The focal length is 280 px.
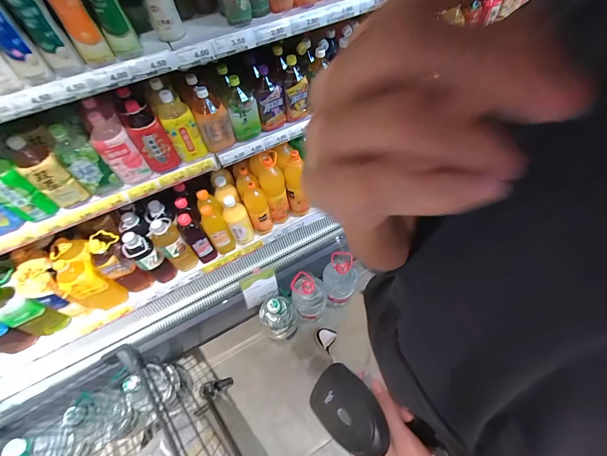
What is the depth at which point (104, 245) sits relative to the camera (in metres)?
0.886

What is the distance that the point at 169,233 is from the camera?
1023mm

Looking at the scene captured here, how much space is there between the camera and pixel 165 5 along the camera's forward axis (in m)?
0.589

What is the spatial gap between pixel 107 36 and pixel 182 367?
125.6 cm

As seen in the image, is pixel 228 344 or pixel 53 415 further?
pixel 228 344

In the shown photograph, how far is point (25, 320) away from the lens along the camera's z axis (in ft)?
2.886

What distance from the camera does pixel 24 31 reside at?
1.635 ft

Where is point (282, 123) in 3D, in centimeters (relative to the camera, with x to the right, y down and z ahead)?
(-7.1, -35.8, 97.2)

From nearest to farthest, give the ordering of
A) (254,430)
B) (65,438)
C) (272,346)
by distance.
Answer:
(65,438), (254,430), (272,346)

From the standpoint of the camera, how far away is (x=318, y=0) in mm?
740

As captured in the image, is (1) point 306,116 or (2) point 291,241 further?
(2) point 291,241

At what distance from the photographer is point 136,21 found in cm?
63.2

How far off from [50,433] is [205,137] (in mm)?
1067

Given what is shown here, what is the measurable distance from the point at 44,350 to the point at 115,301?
26.0 centimetres

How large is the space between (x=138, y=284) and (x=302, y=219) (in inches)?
27.52

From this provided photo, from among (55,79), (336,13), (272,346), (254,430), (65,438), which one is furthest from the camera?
(272,346)

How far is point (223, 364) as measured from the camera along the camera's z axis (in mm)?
1312

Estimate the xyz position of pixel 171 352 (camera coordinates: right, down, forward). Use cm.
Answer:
(-53.7, 50.4, 115.1)

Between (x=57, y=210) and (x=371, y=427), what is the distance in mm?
909

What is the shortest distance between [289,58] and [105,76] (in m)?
0.495

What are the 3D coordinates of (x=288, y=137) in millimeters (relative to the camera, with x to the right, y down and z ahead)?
(-55, -321, 1009)

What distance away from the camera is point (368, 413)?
300mm

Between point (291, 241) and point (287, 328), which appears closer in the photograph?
point (287, 328)
